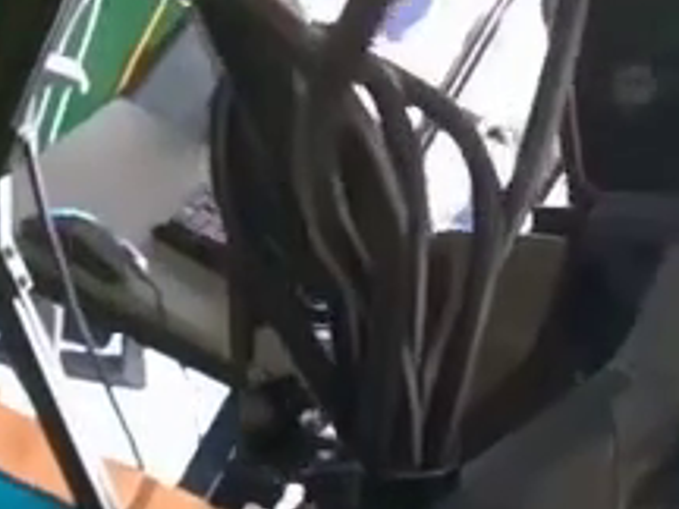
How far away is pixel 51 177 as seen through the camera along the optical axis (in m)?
1.268

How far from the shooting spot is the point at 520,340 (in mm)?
180

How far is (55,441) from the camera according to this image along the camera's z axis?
28.32 inches

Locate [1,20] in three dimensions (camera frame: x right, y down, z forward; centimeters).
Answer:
(-19.1, -13.2, 61.9)

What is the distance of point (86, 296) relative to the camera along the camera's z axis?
3.512ft

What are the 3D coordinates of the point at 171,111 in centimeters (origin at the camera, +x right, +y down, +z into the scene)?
(-27.4, -23.2, 176.2)

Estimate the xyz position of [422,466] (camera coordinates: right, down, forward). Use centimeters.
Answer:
(1.1, 2.8, 13.2)

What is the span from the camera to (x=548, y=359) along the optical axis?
0.577 feet

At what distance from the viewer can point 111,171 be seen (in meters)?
1.387

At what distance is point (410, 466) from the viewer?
131 mm

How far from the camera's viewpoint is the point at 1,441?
79.7cm

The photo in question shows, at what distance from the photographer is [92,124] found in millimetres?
1531
